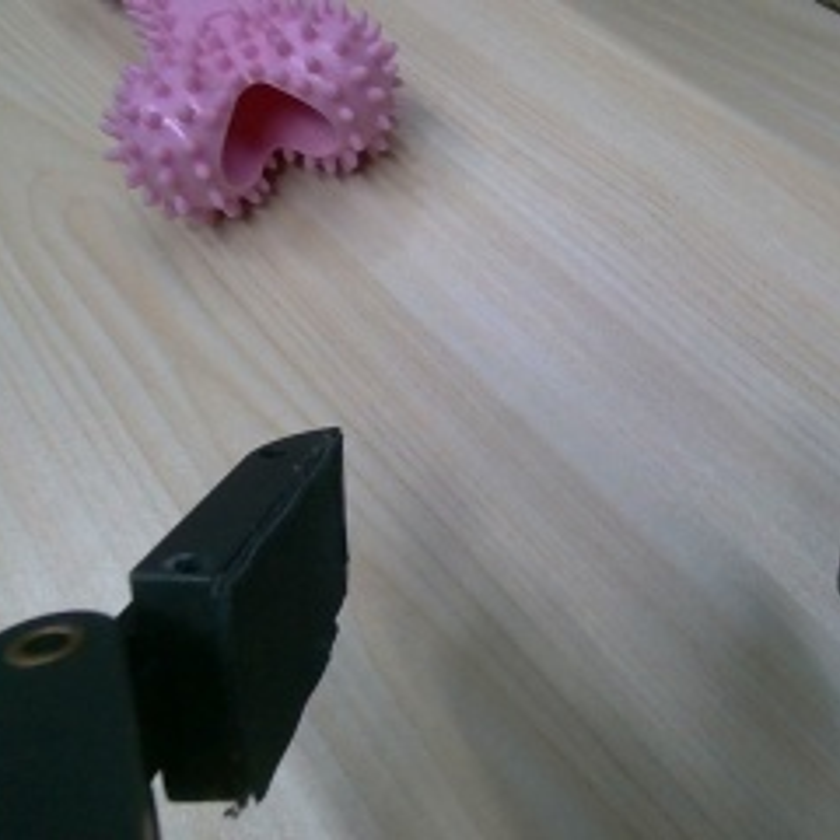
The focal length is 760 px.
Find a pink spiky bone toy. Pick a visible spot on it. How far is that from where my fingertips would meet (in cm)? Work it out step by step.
Where the fingertips would meet: at (580, 464), depth ≈ 11.2 cm
Pink spiky bone toy: at (260, 82), depth ≈ 14.5 cm
Forward = object depth - fingertip depth = 14.5 - 11.2 = 3.3 cm
Right of the fingertips ≈ -5.9 cm
Down from the fingertips ≈ -7.1 cm
Distance = √(forward² + right² + down²) = √(3.3² + (-5.9)² + (-7.1)²) = 9.8 cm
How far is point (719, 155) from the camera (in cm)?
16.3
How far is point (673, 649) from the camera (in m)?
0.119
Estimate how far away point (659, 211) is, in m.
0.157
